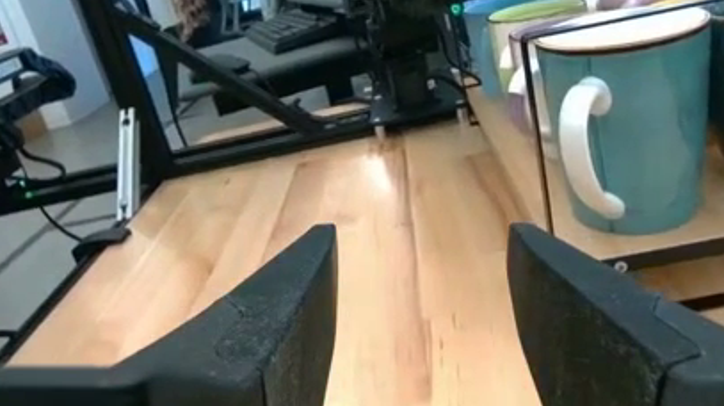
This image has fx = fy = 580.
(1) From the jaws, how far left or right is the blue mug at <625, 70> (cm)?
Solution: right by 11.9
(2) By how much should the gripper move forward to bring its tips level with the white handle at <586, 104> (cm)? Number only.
Solution: 19.6
(3) Looking down the gripper's axis, how far ahead of the tips is the blue mug at <625, 70> (cm)? Number only.
Solution: 19.9
(4) Is the white handle at <586, 104> leftward or rightward of the gripper?
Solution: right
